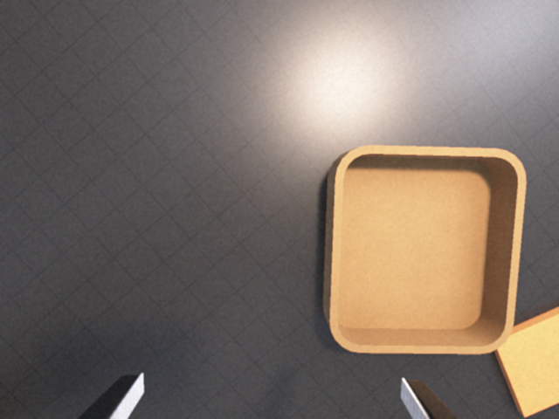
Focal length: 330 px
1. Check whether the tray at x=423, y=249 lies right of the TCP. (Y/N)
Y.
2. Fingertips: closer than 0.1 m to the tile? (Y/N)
N.
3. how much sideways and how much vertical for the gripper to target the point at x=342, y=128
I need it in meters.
To center the point at x=342, y=128 on the tool axis, the gripper moves 0.048 m to the right and 0.105 m up.
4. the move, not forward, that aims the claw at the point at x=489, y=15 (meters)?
To face the point at x=489, y=15 head-on, the hand should translate 0.150 m to the right and 0.183 m up.
